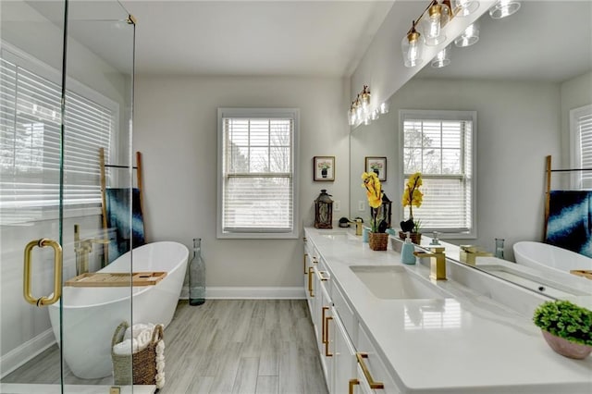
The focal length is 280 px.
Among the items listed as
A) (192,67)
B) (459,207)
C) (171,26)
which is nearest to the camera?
(459,207)

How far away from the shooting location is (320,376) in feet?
6.48

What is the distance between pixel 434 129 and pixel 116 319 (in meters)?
2.18

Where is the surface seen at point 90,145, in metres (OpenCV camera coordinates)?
(-1.08, -0.27, 1.47)

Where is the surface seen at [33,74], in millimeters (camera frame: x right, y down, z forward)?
(-1400, -654, 1492)

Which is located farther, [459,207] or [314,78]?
[314,78]

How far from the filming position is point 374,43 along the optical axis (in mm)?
2627

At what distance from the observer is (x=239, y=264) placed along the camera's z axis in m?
3.48

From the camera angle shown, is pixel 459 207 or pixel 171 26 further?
pixel 171 26

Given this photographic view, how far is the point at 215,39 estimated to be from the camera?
267cm

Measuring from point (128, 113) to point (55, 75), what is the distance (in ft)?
1.17

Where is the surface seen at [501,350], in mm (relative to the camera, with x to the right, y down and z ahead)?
(532, 398, 723)

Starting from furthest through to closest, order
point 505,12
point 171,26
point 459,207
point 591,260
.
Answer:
point 171,26, point 459,207, point 505,12, point 591,260

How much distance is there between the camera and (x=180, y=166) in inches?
137

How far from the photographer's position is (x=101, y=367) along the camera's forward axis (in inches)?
63.2

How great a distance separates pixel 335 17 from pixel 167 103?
2.26m

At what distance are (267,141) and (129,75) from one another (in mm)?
1921

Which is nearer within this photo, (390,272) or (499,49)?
(499,49)

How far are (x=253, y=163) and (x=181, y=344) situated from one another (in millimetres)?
2033

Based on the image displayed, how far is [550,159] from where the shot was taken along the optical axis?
898 mm

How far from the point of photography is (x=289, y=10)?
7.39 feet

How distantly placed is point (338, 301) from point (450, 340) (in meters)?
0.65

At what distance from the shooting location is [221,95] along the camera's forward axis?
3.48 m
